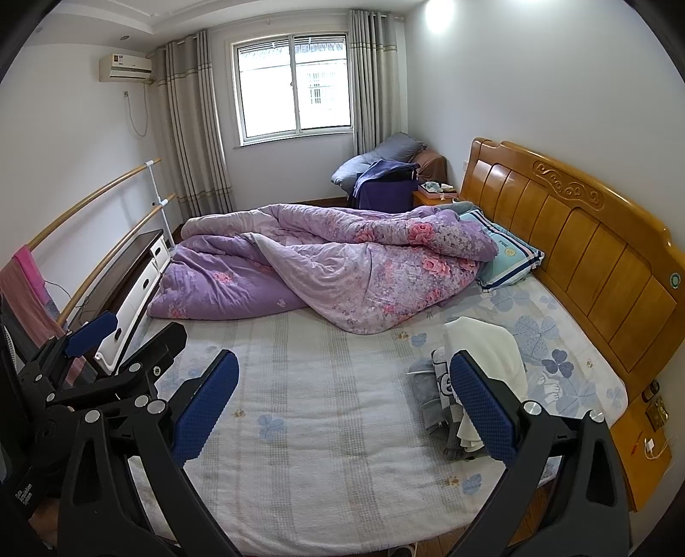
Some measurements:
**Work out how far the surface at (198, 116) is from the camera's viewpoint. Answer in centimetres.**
~235.3cm

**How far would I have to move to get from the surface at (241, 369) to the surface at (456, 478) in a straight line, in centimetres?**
~77.6cm

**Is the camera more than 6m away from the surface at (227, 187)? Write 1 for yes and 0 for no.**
0

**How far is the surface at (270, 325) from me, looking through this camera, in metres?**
~1.023m

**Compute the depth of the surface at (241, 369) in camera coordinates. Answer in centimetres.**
~84.9cm

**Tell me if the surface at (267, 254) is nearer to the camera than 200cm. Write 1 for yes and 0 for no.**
1

